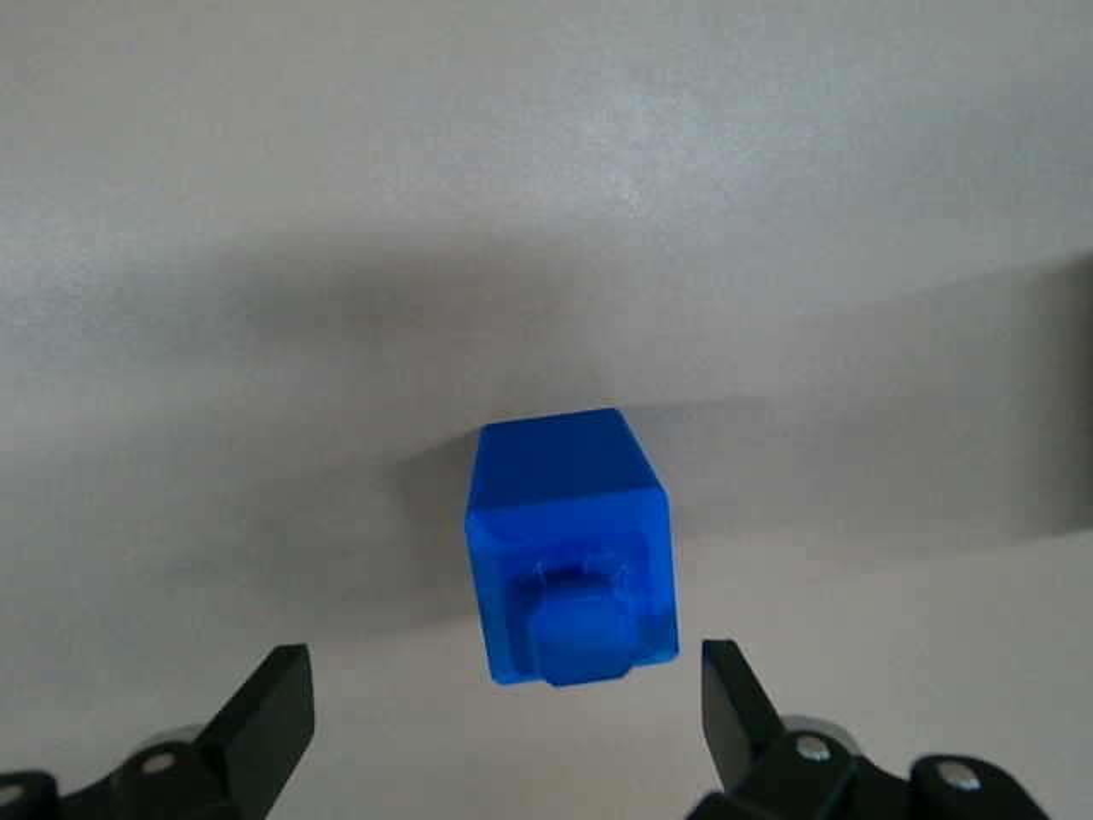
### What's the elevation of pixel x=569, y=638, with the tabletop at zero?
~0.084 m

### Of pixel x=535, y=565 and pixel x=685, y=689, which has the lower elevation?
pixel x=685, y=689

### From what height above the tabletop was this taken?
~0.204 m

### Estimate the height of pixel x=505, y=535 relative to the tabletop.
~0.071 m

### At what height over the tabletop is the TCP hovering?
~0.069 m

